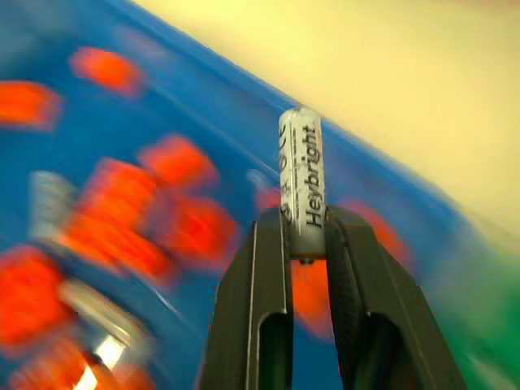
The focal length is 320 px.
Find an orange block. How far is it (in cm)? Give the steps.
Pixel: (179, 164)
Endpoints: (163, 182), (197, 147)
Span in the image = √((197 − 163)² + (182 − 147)²) = 49 px
True span ≈ 3.1 cm
Depth = focal length × true span / span in the image = 320 × 3.1 / 49 = 20.2 cm
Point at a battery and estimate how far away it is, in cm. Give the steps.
Pixel: (302, 178)
Endpoints: (280, 184), (323, 182)
Span in the image = √((323 − 280)² + (184 − 182)²) = 43 px
True span ≈ 1.3 cm
Depth = focal length × true span / span in the image = 320 × 1.3 / 43 = 9.7 cm
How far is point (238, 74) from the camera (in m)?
0.168
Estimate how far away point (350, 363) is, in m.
0.063
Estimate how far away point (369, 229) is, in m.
0.075
